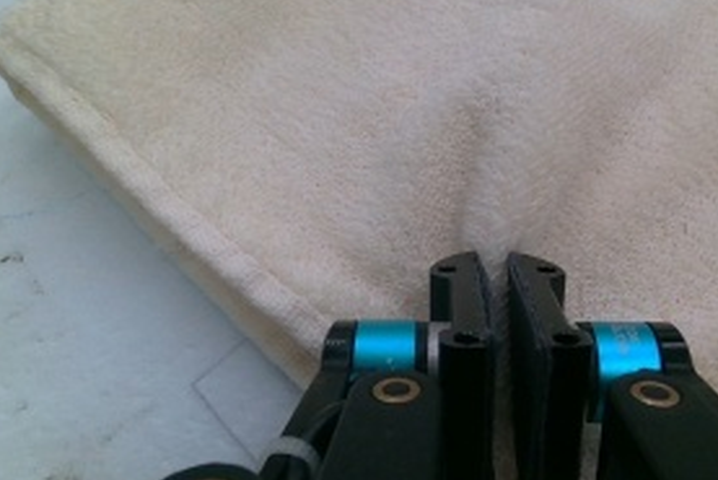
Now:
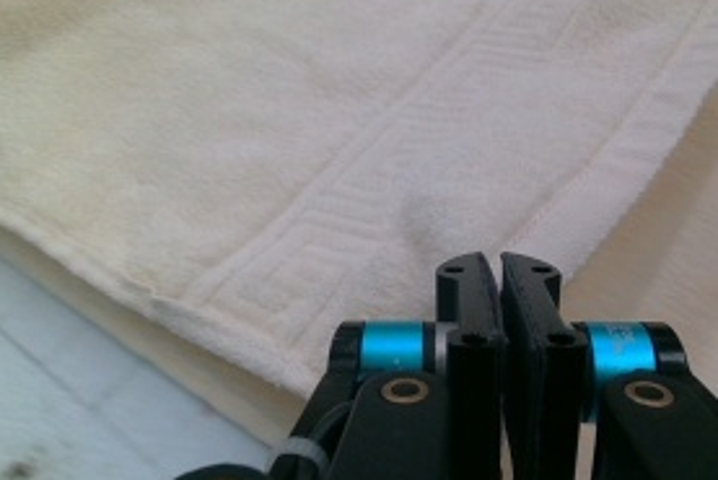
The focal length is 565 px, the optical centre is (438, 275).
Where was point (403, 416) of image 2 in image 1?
on the gripper
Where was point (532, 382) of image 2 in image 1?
on the gripper
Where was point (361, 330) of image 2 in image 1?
on the gripper
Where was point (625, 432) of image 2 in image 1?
on the gripper
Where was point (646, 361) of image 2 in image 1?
on the gripper
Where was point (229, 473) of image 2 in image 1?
on the gripper
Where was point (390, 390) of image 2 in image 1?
on the gripper
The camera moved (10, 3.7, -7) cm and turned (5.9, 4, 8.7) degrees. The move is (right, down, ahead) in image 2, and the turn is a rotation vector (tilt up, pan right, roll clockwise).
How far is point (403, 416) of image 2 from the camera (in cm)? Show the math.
In image 1: it moves with the camera, so can't triangulate
Depth ≈ 6.8 cm
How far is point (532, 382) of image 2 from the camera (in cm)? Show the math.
In image 1: it moves with the camera, so can't triangulate
Depth ≈ 8.2 cm
